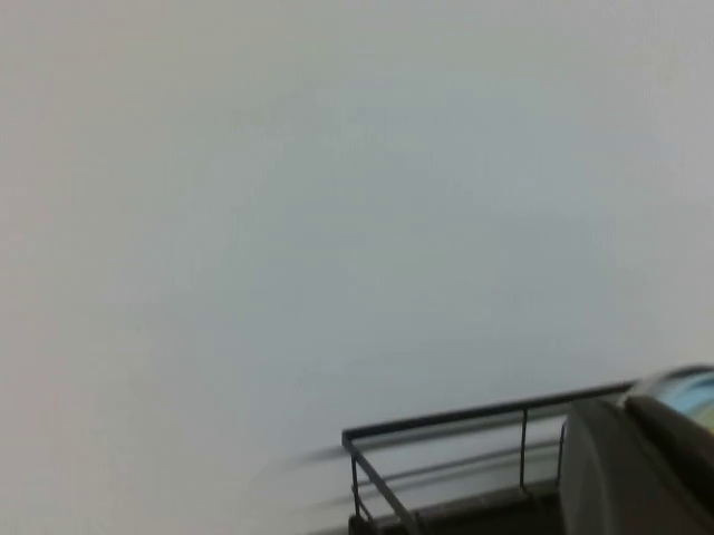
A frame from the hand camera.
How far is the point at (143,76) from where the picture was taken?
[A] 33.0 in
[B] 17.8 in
[B]
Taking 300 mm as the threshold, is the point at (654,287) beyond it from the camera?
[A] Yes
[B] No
[A]
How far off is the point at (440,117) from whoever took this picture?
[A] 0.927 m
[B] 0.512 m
[B]
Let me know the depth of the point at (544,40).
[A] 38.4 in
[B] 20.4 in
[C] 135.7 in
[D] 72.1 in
[B]
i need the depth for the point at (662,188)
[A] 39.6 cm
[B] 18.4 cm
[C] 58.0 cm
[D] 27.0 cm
[C]
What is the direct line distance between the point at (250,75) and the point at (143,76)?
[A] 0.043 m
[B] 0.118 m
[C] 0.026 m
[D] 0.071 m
[D]
